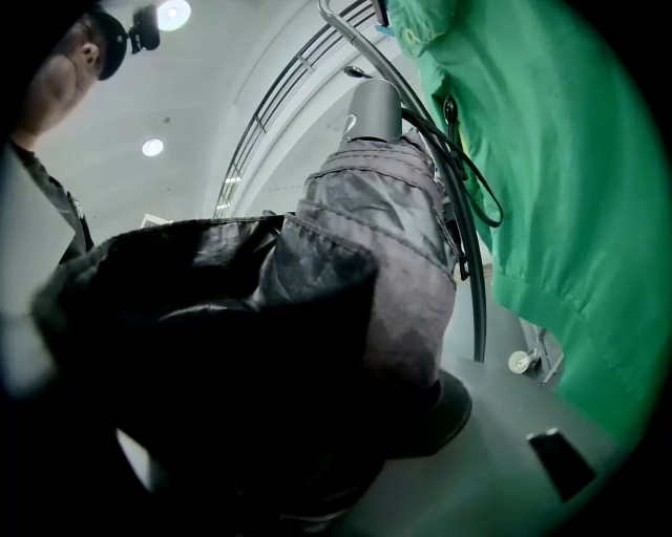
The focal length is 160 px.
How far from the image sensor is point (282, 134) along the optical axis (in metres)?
1.79

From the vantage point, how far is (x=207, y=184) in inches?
127.41

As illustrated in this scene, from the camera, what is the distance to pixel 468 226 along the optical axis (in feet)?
0.59

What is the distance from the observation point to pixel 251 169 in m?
2.38

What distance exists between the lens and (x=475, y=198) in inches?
11.48

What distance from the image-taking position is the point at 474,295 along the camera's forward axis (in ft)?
0.70

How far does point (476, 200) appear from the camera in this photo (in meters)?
0.29

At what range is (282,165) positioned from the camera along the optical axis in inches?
86.70
